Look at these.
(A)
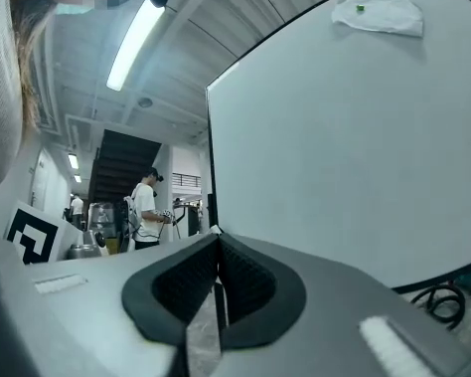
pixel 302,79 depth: 0.33 m.
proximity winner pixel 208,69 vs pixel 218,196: Pixel 218,196.
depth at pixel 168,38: 0.86 m.
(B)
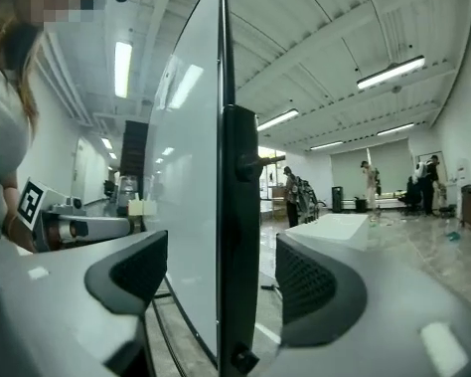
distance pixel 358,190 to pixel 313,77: 4.20 m.
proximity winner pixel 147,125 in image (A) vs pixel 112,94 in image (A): Pixel 112,94 in image (A).
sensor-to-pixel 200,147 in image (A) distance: 3.01 m.
